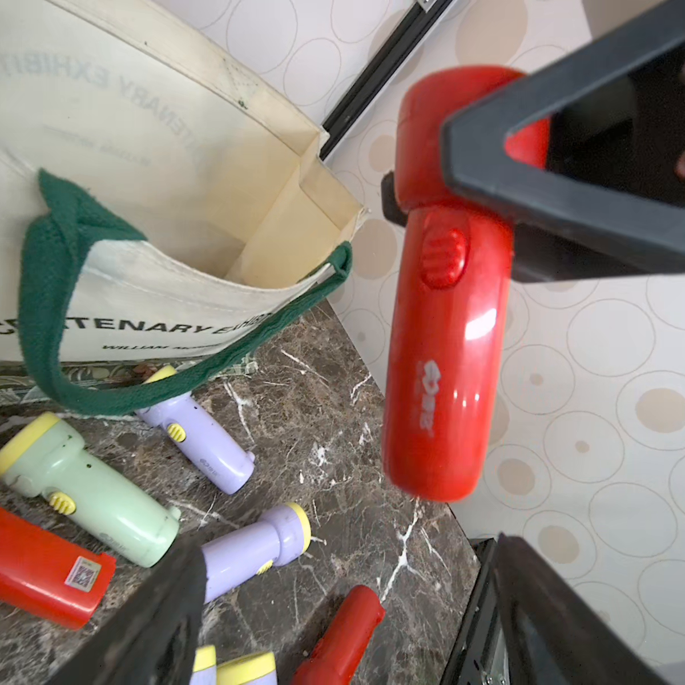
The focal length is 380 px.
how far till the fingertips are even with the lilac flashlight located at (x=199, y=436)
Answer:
20.0 cm
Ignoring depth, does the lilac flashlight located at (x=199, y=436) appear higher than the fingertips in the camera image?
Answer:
yes
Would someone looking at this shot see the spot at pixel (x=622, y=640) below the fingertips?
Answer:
yes
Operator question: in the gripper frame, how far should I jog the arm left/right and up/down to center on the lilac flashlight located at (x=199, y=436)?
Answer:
12.9 cm to the left, then 13.0 cm down
